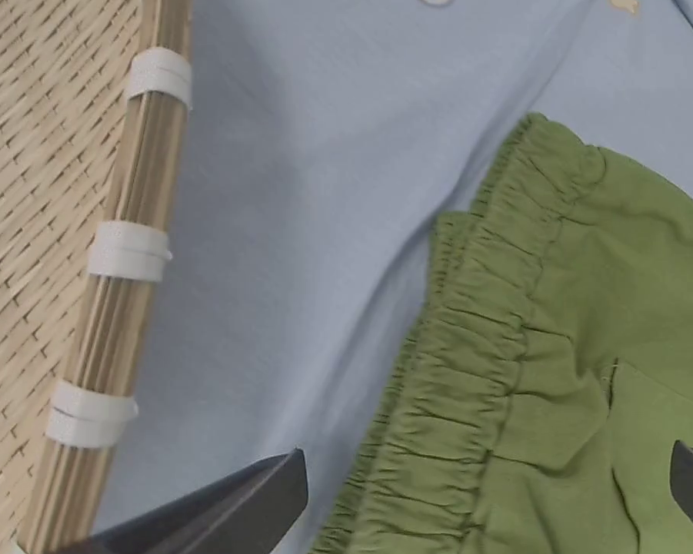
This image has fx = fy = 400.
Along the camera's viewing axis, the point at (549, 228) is 0.117m out.
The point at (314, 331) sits 0.132m from the camera.
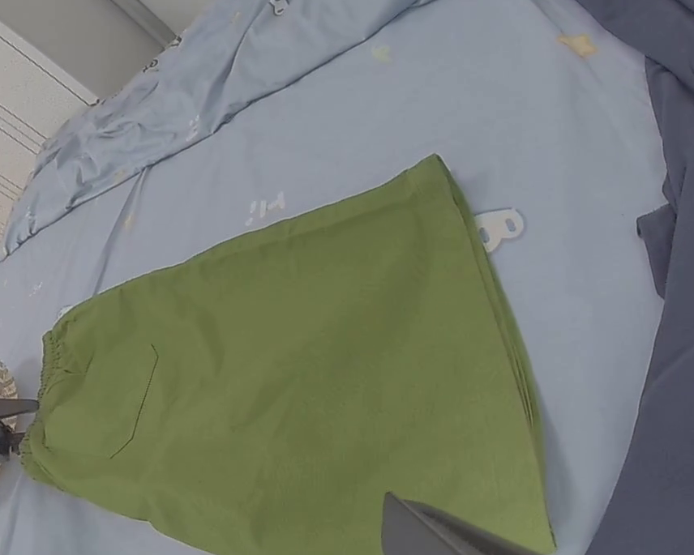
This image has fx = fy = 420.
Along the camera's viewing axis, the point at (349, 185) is 0.396m out.
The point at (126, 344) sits 0.394m from the camera.
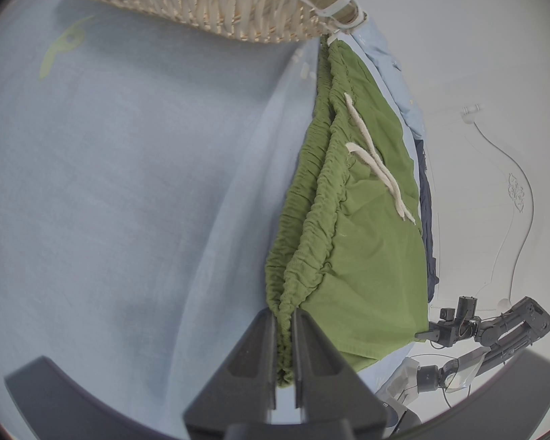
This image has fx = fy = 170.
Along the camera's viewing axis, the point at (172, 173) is 0.071m out.
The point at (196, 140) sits 0.078m from the camera.
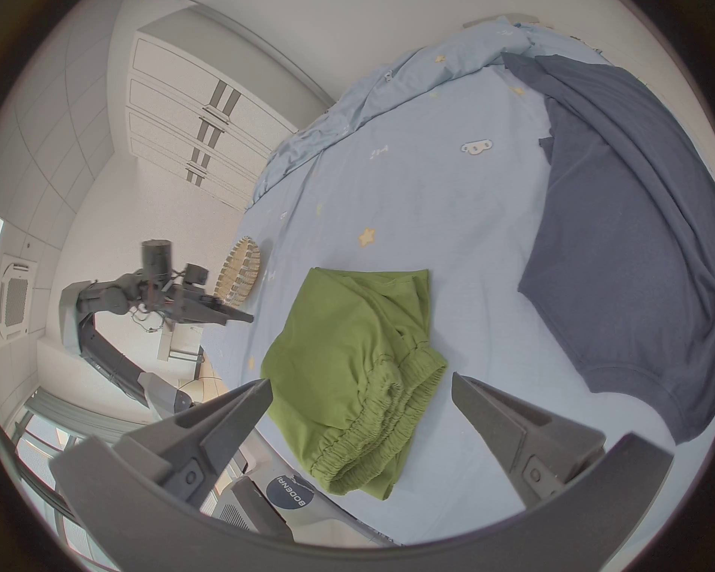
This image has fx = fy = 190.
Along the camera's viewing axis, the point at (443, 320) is 0.202m out.
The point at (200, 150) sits 1.224m from the camera.
